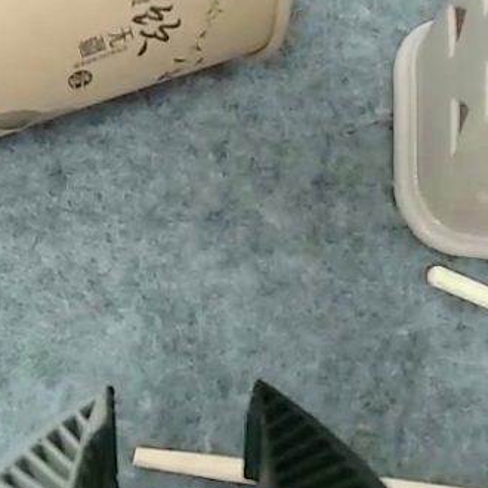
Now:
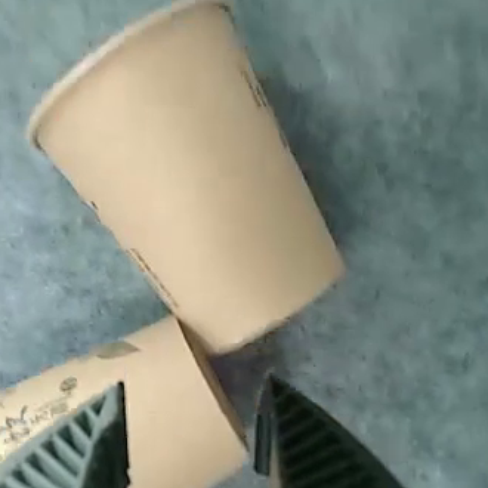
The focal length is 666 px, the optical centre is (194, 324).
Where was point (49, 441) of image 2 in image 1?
on the gripper
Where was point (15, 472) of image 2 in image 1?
on the gripper
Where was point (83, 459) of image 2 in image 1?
on the gripper
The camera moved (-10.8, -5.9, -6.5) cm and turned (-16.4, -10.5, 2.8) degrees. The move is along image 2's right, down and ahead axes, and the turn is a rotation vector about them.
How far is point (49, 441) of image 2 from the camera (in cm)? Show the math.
Same point in image 1: it moves with the camera, so can't triangulate
Depth ≈ 11.1 cm
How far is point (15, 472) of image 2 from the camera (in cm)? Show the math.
Same point in image 1: it moves with the camera, so can't triangulate
Depth ≈ 10.4 cm
